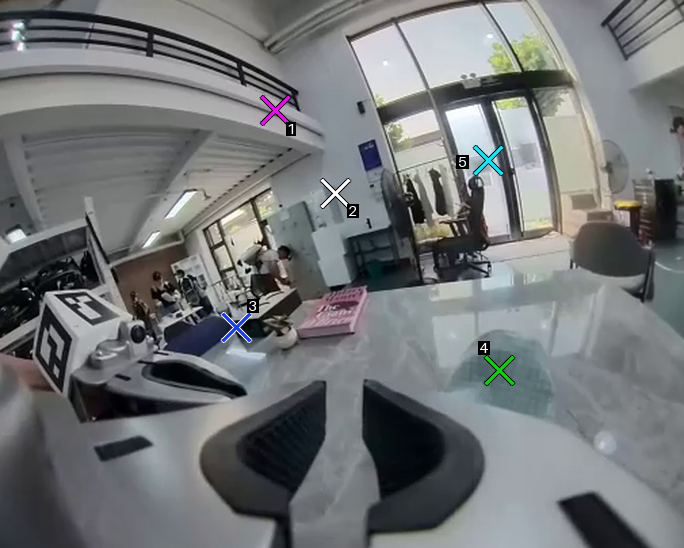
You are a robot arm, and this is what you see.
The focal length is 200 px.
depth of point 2 Point 2 sits 341 centimetres from the camera.
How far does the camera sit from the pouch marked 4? The pouch marked 4 has a depth from the camera of 20 centimetres.
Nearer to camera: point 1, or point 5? Of point 1 and point 5, the one in front from the camera's view is point 1.
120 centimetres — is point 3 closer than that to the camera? yes
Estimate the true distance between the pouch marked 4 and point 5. A straight line from the pouch marked 4 to point 5 would be 367 centimetres long.
